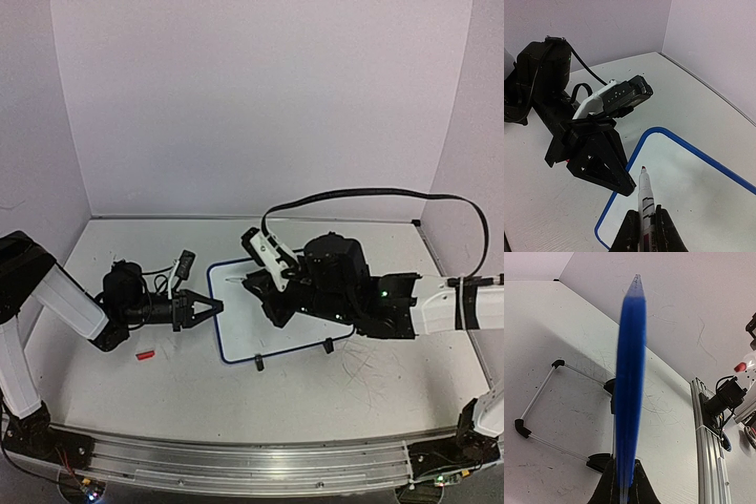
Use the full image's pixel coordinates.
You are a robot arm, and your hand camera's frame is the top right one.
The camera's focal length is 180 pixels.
Relative to the camera, the marker at (645, 195) sits at a depth of ten centimetres.
